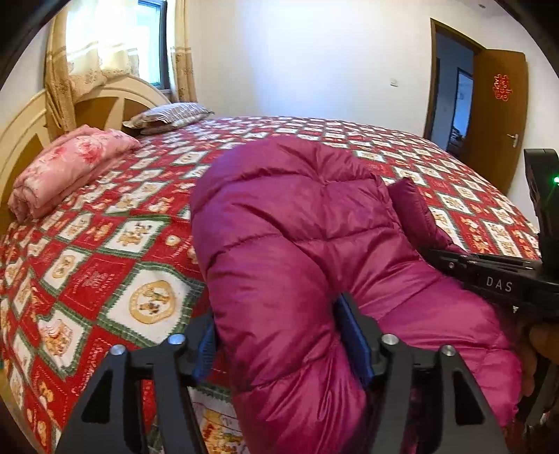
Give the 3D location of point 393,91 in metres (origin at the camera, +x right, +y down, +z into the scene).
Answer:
(1.150, -1.531, 1.584)

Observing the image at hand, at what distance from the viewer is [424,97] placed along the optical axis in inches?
60.11

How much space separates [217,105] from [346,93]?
1344 mm

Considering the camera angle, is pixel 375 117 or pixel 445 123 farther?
pixel 445 123

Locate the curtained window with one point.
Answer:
[115,38]

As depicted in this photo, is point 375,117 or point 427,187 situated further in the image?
point 375,117

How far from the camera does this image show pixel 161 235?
248 millimetres

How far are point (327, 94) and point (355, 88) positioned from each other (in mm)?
301

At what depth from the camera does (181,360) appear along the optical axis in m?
0.064

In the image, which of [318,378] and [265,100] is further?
[265,100]

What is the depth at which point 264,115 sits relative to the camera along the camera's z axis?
6.415ft

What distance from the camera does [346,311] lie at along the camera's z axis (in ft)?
0.307

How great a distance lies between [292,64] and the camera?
1.572 metres

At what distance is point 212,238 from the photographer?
0.111 metres

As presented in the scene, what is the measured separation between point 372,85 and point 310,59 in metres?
0.675

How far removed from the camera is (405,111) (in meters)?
1.691

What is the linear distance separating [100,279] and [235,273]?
0.675ft

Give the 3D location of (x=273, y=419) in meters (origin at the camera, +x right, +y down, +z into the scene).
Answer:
(-0.003, 0.068, 0.061)
